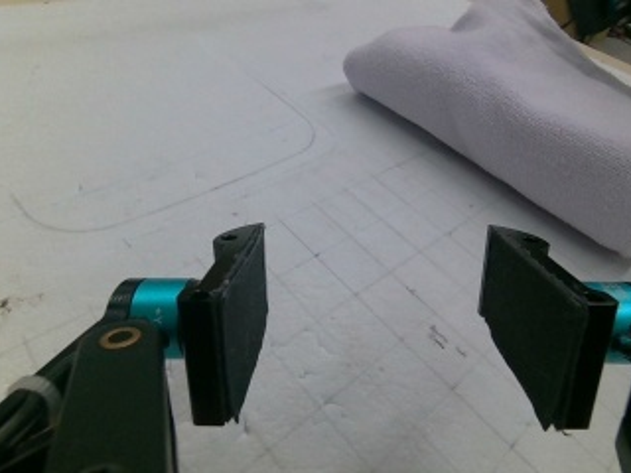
(1) distance from camera to point (172,304)?
A) 0.08 m B) 0.14 m
Solution: A)
(2) Depth ordering question: point (292,138) in front of point (399,442) relative to the camera?
A) No B) Yes
Solution: A)
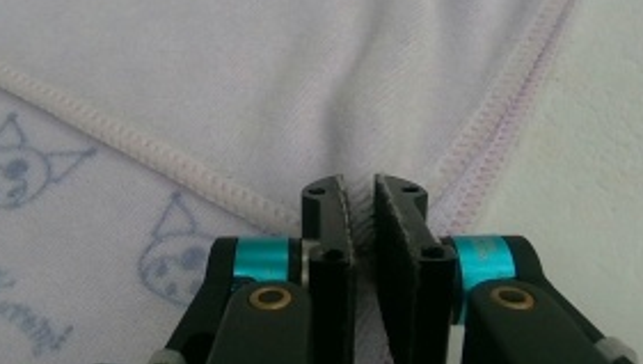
(3) distance from camera to point (463,85)?
A) 0.14 m B) 0.31 m
Solution: A)
(4) Depth ordering question: point (62,223) in front of point (408,51) relative to the camera?
A) No B) Yes
Solution: B)
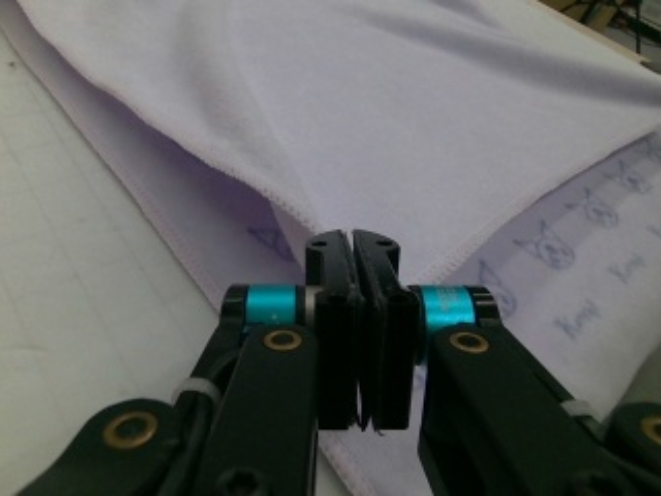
(5) distance from camera to point (560,153)?
A) 0.26 m B) 0.52 m
Solution: A)
(6) Depth ordering question: point (118,203) in front of point (100,344) relative to the camera?
A) No B) Yes
Solution: A)
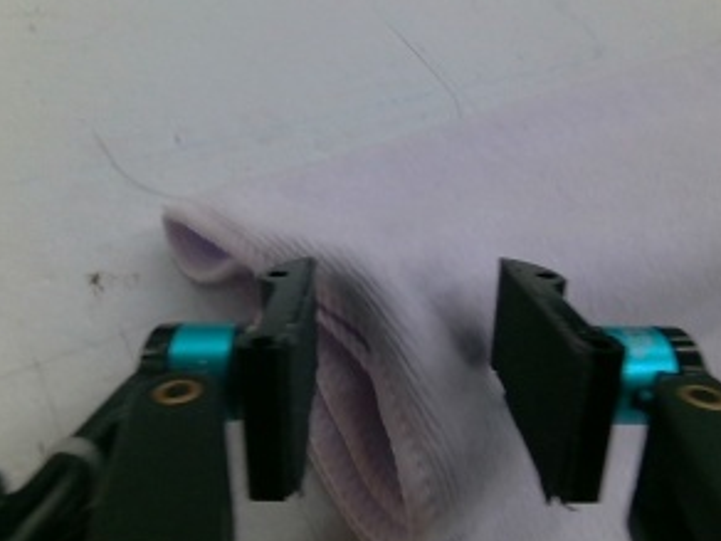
(7) distance from camera to point (620,132)?
A) 0.22 m B) 0.34 m C) 0.50 m D) 0.75 m
Solution: A)
(8) Depth ordering question: point (361,11) in front of point (509,193) relative to the camera?
A) Yes B) No
Solution: B)
